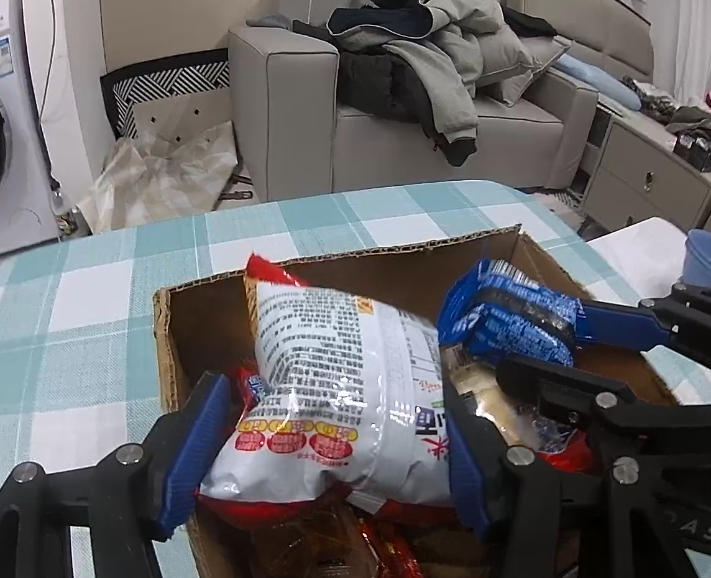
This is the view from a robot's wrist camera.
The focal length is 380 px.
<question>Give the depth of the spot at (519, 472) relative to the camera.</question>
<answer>72 millimetres.</answer>
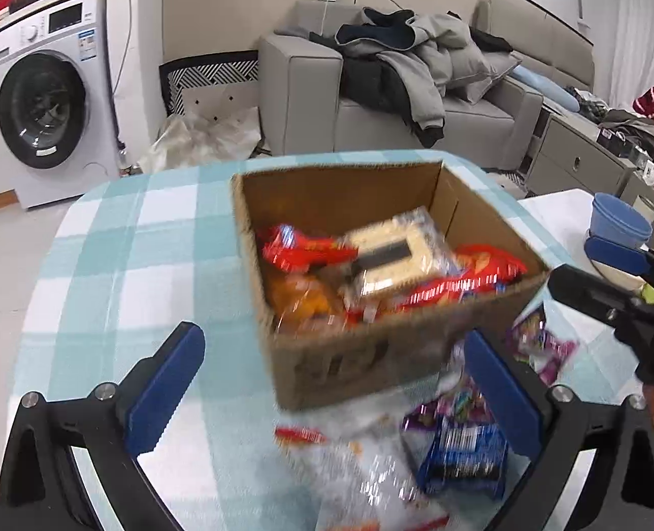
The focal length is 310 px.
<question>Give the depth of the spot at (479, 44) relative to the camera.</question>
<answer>1162 millimetres.</answer>
